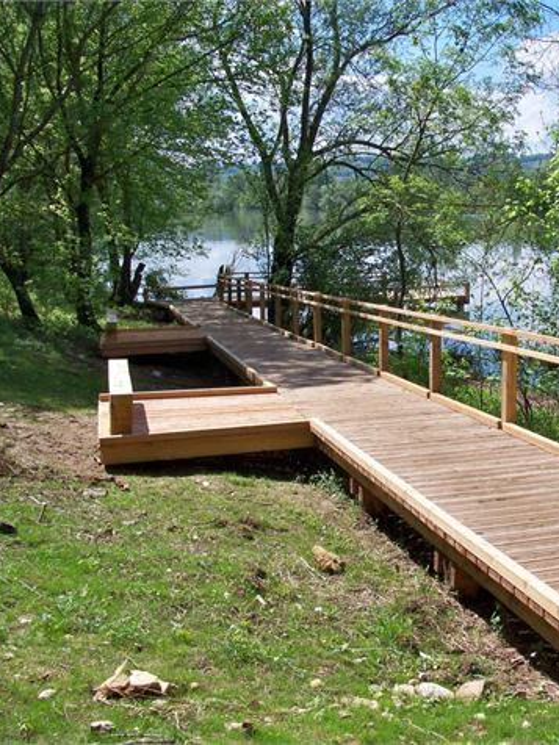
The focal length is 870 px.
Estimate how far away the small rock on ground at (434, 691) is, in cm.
400.4
